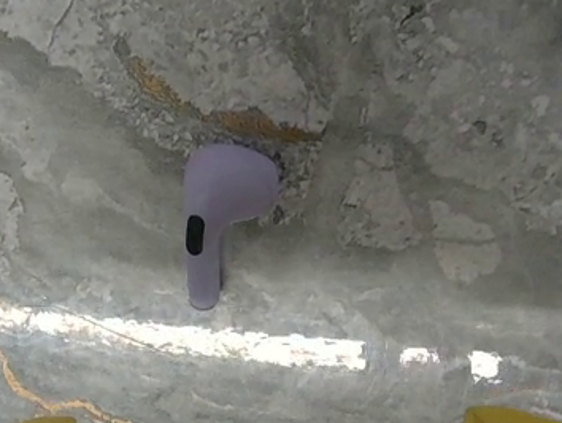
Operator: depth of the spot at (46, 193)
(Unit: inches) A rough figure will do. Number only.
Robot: 5
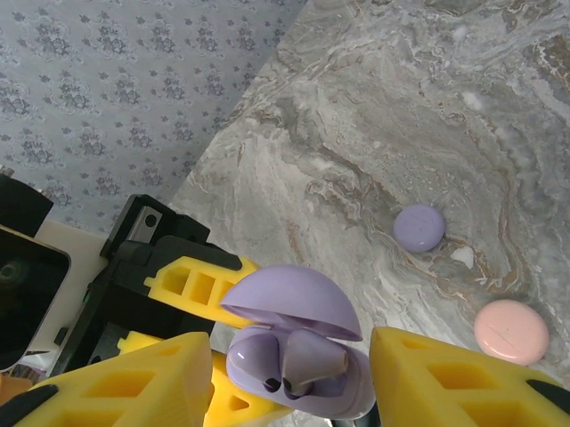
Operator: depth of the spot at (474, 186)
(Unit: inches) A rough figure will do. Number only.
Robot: 13
